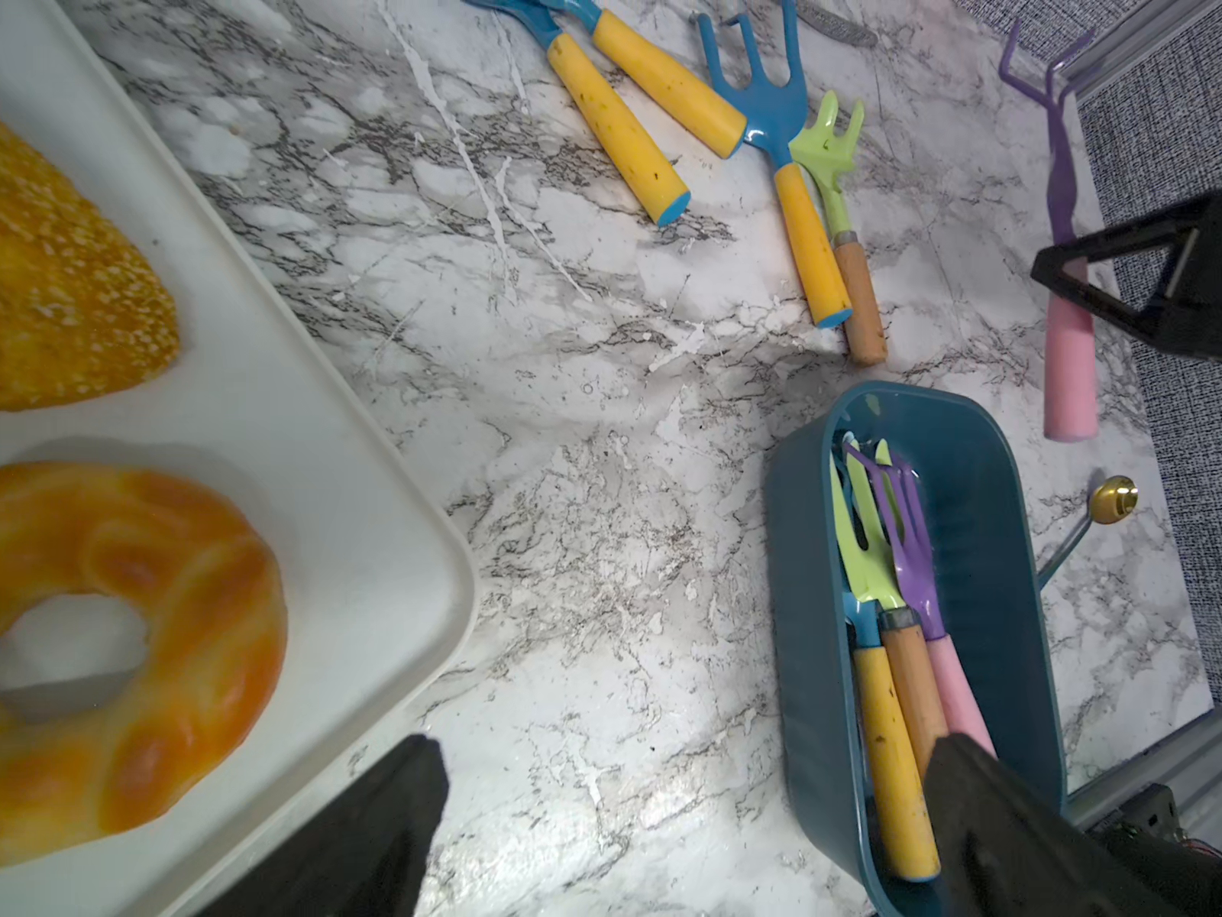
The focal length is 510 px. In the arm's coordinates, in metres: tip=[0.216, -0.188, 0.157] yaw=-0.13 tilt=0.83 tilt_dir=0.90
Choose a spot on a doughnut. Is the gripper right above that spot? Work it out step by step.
Doughnut: pixel (104, 510)
Where the gripper would land: (508, 662)
Gap right in the picture ≈ -0.126 m
Gap up in the picture ≈ 0.051 m
Picture right, in the arm's axes = (cos(yaw), sin(yaw)) = (cos(-0.13), sin(-0.13)) = (0.992, -0.130)
Picture up, in the arm's axes = (-sin(yaw), cos(yaw)) = (0.130, 0.992)
Move = gap right × picture right + gap up × picture up = -0.126 × (0.992, -0.130) + 0.051 × (0.130, 0.992) = (-0.118, 0.067) m
Target = tip + move = (0.216, -0.188) + (-0.118, 0.067) = (0.098, -0.121) m
Length of the move = √((-0.118)² + 0.067²) = 0.136 m
Lined up (within 0.02 m)? 0.136 ≥ 0.02, so no
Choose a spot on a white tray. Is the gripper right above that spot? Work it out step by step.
White tray: pixel (251, 418)
Where the gripper would land: (508, 662)
Gap right in the picture ≈ -0.100 m
Gap up in the picture ≈ 0.088 m
Picture right, in the arm's axes = (cos(yaw), sin(yaw)) = (cos(-0.13), sin(-0.13)) = (0.992, -0.130)
Picture up, in the arm's axes = (-sin(yaw), cos(yaw)) = (0.130, 0.992)
Move = gap right × picture right + gap up × picture up = -0.100 × (0.992, -0.130) + 0.088 × (0.130, 0.992) = (-0.088, 0.100) m
Target = tip + move = (0.216, -0.188) + (-0.088, 0.100) = (0.128, -0.088) m
Length of the move = √((-0.088)² + 0.100²) = 0.133 m
Lined up (within 0.02 m)? 0.133 ≥ 0.02, so no
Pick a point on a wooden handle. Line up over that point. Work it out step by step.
Wooden handle: pixel (648, 173)
Where the gripper would land: (508, 662)
Gap right in the picture ≈ 0.052 m
Gap up in the picture ≈ 0.234 m
Picture right, in the arm's axes = (cos(yaw), sin(yaw)) = (cos(-0.13), sin(-0.13)) = (0.992, -0.130)
Picture up, in the arm's axes = (-sin(yaw), cos(yaw)) = (0.130, 0.992)
Move = gap right × picture right + gap up × picture up = 0.052 × (0.992, -0.130) + 0.234 × (0.130, 0.992) = (0.082, 0.225) m
Target = tip + move = (0.216, -0.188) + (0.082, 0.225) = (0.298, 0.037) m
Length of the move = √(0.082² + 0.225²) = 0.239 m
Lined up already (within 0.02 m)? 0.239 ≥ 0.02, so no
